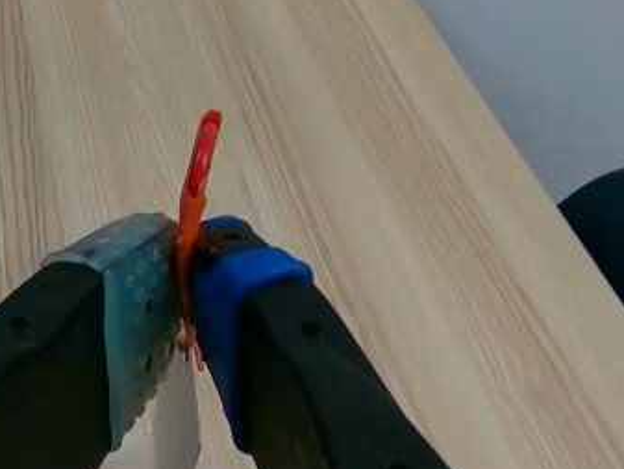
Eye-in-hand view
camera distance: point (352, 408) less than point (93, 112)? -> yes
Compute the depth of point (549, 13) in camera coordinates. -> Maybe 77.7 cm.
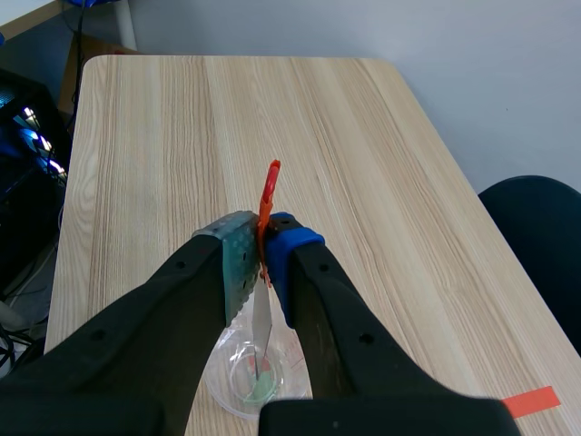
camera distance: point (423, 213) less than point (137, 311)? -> no
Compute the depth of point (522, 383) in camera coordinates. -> Maybe 40.1 cm.
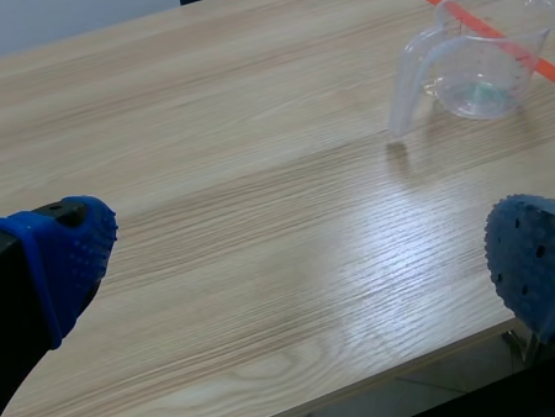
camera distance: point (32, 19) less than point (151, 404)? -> no
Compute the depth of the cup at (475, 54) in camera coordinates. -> Maybe 38.0 cm.
